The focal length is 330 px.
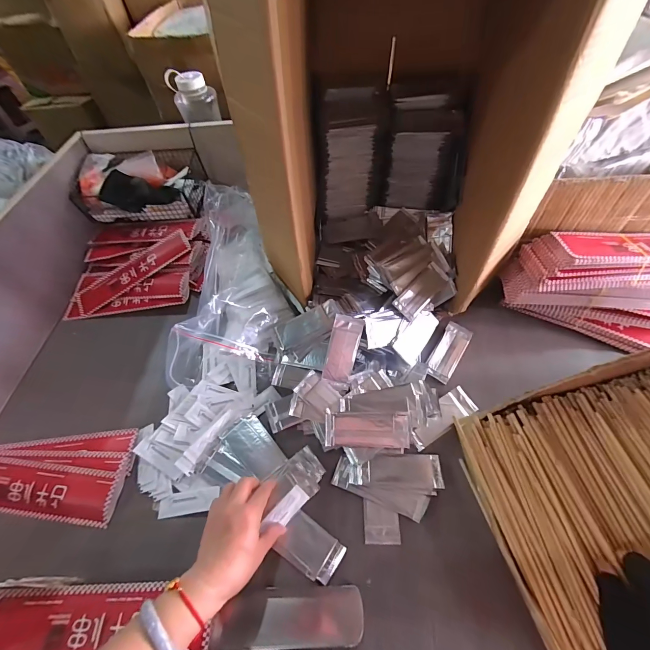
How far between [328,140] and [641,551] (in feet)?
2.405

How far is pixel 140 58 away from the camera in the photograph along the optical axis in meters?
1.030

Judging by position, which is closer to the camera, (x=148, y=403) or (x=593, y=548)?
(x=593, y=548)

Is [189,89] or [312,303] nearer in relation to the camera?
[312,303]

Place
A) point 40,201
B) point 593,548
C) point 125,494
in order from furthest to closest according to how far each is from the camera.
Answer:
point 40,201 → point 125,494 → point 593,548

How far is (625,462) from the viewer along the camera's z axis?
0.406 m

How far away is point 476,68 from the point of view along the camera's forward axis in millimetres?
532

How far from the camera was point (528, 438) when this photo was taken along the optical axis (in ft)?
1.420

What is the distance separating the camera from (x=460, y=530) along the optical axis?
425mm

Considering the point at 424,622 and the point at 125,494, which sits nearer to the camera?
the point at 424,622

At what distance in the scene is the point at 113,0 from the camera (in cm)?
126.5

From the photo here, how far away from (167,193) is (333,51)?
0.478 metres

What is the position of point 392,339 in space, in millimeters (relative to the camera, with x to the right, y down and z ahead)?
(114, 25, 554)

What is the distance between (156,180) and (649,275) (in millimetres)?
989

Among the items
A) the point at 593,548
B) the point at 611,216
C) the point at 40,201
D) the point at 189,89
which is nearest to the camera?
the point at 593,548

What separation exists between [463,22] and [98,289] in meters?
0.948

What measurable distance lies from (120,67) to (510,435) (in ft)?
6.454

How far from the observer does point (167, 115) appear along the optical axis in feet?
3.841

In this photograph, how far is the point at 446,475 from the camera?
46.4 centimetres

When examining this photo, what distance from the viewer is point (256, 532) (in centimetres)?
38.6

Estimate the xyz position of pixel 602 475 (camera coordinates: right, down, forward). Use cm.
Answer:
(34.5, 18.7, 40.4)

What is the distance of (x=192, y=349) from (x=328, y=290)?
28.4cm

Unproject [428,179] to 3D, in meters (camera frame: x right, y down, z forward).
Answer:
(0.212, -0.296, 0.663)
